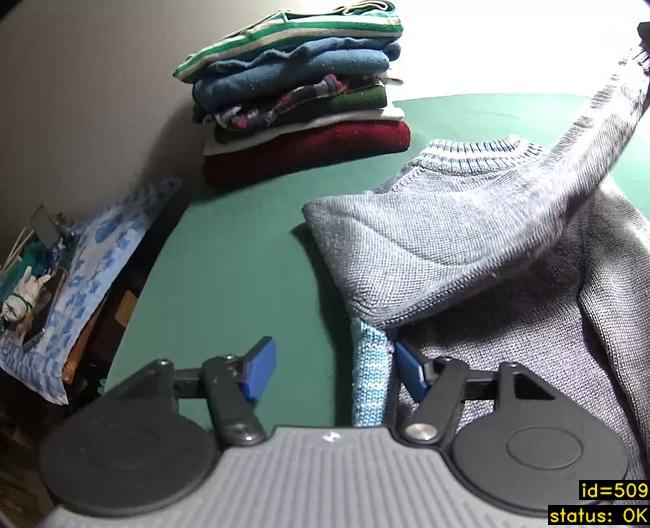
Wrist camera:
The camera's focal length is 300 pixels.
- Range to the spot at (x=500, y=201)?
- Roughly 17.0 centimetres.
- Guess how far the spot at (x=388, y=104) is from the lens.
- Roughly 31.8 centimetres.
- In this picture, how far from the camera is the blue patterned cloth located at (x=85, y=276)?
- Roughly 35.0 centimetres.
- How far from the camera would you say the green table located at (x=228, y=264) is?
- Roughly 26.3 centimetres.
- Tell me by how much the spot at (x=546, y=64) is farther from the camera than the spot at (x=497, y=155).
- Roughly 14.7 centimetres.
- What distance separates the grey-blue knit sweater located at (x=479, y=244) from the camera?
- Roughly 15.1 centimetres.
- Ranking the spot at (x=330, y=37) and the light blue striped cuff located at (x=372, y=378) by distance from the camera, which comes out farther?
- The spot at (x=330, y=37).
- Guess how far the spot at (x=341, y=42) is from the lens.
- Roughly 26.0 centimetres.
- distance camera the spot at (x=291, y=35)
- Roughly 25.3 centimetres.
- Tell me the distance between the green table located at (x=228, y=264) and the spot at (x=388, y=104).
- Roughly 25.5 centimetres.
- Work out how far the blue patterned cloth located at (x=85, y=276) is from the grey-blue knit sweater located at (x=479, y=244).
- Roughly 50.4 centimetres.
